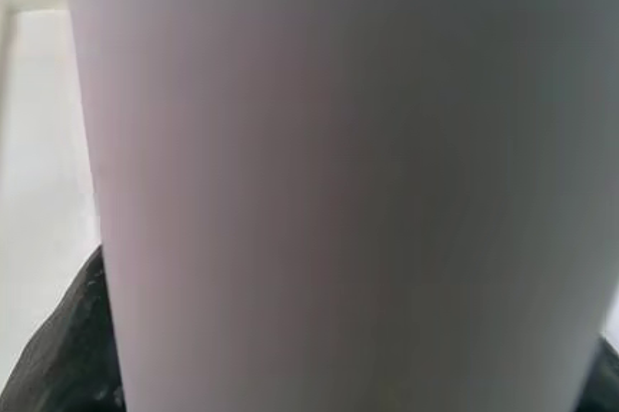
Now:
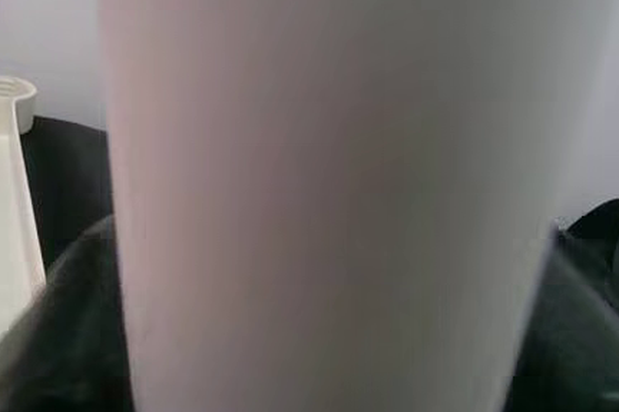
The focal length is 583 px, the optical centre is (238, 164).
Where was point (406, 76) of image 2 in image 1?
out of view
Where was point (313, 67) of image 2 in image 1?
out of view
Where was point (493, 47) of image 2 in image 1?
out of view
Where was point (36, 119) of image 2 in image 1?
hidden
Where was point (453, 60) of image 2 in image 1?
out of view
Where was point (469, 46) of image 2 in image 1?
out of view
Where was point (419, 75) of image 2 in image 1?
out of view
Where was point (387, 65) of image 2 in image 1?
out of view
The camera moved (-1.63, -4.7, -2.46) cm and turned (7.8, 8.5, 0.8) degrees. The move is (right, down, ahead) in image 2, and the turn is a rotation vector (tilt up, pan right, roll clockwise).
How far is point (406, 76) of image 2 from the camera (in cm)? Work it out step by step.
Match in image 1: out of view, so can't triangulate
Estimated depth ~ 4.9 cm
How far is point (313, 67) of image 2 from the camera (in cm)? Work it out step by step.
Match in image 1: out of view, so can't triangulate
Estimated depth ~ 4.9 cm
